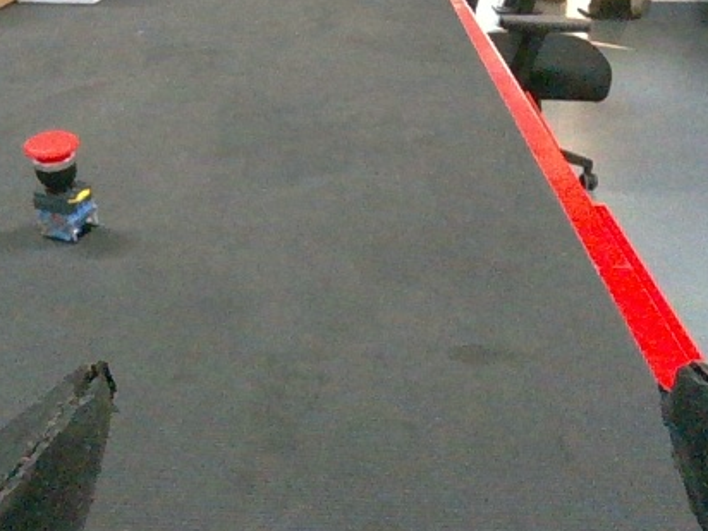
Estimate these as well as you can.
the depth at the office chair at [535, 42]?
Answer: 74.1 inches
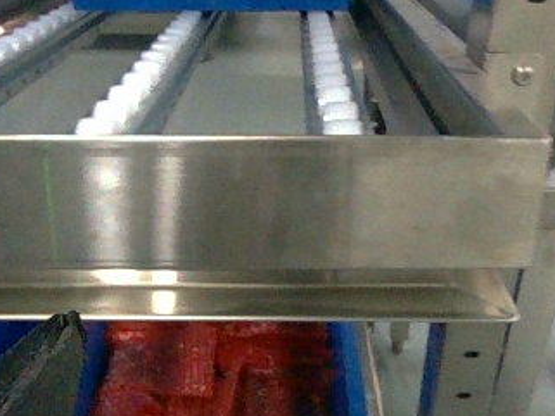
the depth at the point at [344, 359]?
Answer: 30.8 inches
